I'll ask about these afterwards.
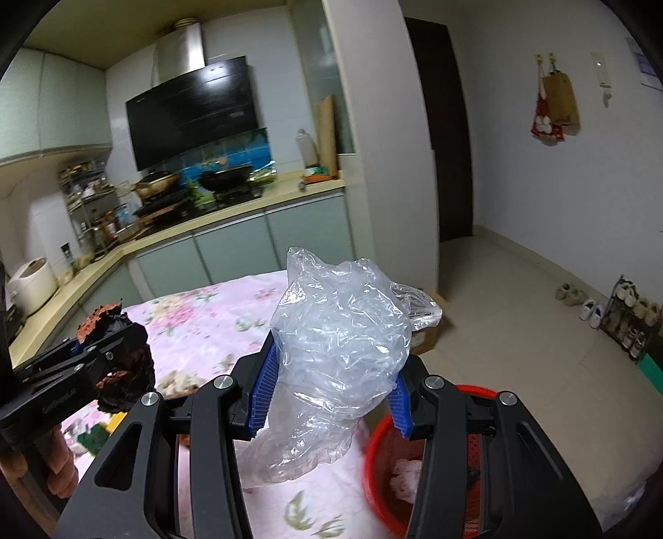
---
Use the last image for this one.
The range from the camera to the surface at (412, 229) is 101.9 cm.
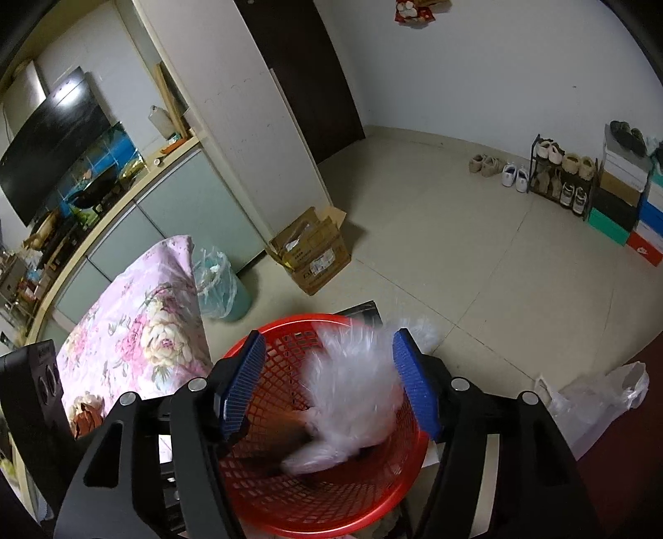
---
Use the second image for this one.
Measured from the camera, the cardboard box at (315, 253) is 104.7 cm away.
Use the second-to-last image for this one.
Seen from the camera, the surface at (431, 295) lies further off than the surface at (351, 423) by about 104.7 cm.
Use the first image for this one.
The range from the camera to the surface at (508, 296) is 131.7 cm.
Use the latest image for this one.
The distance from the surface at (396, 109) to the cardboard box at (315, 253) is 148.8 cm.
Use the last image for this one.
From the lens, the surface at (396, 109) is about 166.7 cm away.
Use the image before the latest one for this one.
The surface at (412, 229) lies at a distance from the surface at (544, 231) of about 129.1 cm.
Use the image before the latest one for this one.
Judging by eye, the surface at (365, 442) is 24.5 cm from the camera.
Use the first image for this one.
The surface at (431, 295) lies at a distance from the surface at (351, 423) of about 115.1 cm.
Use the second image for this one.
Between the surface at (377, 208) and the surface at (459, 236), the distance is 49.4 cm.
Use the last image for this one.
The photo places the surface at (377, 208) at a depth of 138.0 cm.
